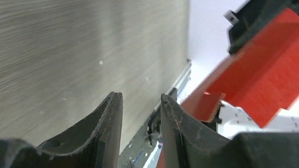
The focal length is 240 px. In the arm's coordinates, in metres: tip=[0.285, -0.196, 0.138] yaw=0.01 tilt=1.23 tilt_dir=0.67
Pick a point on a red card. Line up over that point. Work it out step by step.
Red card: pixel (277, 68)
Spot straight below the gripper: (0, 72)
Gap right in the image ≈ 0.041 m
Gap up in the image ≈ 0.017 m
Image right, in the arm's axes = (cos(yaw), sin(yaw)) = (cos(0.01), sin(0.01)) = (1.000, 0.010)
Image up, in the arm's axes = (-sin(yaw), cos(yaw)) = (-0.010, 1.000)
Move = gap right * image right + gap up * image up = 0.041 * (1.000, 0.010) + 0.017 * (-0.010, 1.000) = (0.041, 0.017) m
New position = tip + move = (0.285, -0.196) + (0.041, 0.017) = (0.326, -0.179) m
Distance to move = sqrt(0.041^2 + 0.017^2) = 0.044 m
Lined up before moving (within 0.02 m)? 0.044 >= 0.02, so no
